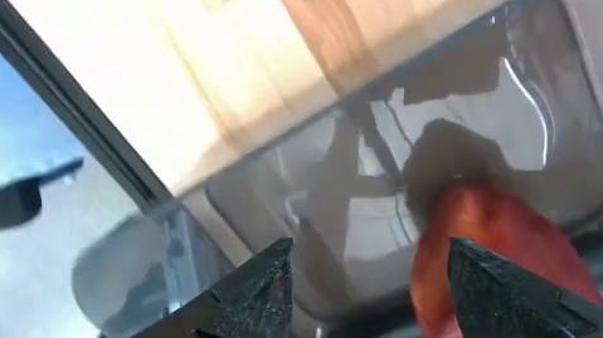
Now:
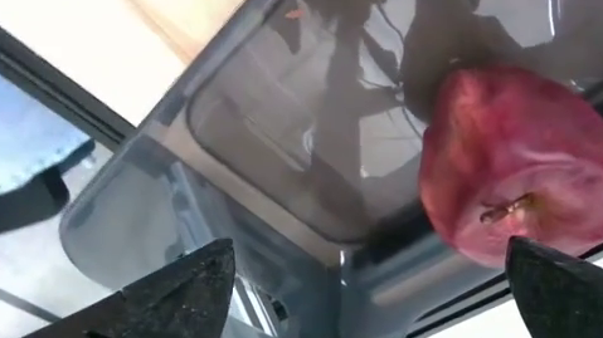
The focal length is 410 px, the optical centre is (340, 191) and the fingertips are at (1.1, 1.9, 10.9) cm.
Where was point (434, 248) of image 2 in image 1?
out of view
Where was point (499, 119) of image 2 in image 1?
[493, 242]
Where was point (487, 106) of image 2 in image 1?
[485, 228]
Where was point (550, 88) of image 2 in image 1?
[537, 222]
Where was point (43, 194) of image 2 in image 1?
[14, 201]
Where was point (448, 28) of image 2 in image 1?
[455, 143]
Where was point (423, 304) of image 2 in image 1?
out of view
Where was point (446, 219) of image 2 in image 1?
[431, 320]
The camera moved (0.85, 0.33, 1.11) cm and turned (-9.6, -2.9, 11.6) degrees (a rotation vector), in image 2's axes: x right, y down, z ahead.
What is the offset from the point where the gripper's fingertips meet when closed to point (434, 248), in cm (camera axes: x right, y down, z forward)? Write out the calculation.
Match in image 1: out of view, so can't triangulate
Depth by eye ~ 21.8 cm
Right of the camera = (x - centre x) * depth / focal length = (434 - 340) * 21.8 / 410 = 5.0 cm
Down from the camera = (y - centre y) * depth / focal length = (248 - 191) * 21.8 / 410 = 3.0 cm
From the fingertips = (right, down, depth) - fingertips = (5.0, 3.0, 21.8) - (1.1, 1.9, 10.9) = (3.9, 1.1, 10.9) cm
Would closing now pinch that exact spot? no
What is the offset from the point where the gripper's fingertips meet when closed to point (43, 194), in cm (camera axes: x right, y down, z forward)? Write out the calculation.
Match in image 1: (14, 201)
Lens distortion: small
With the camera's turn undone = (14, 201) rotated by (9.6, 2.9, -11.6) degrees = (49, 194)
Parallax in x = 49 - 43 = 6 px, too small to triangulate
Depth by eye ~ 22.0 cm
Right of the camera ~ -16.2 cm
Down from the camera ~ 0.1 cm
From the fingertips = (right, down, depth) - fingertips = (-16.2, 0.1, 22.0) - (1.1, 1.9, 10.9) = (-17.3, -1.8, 11.1) cm
Would closing now pinch that exact spot? no
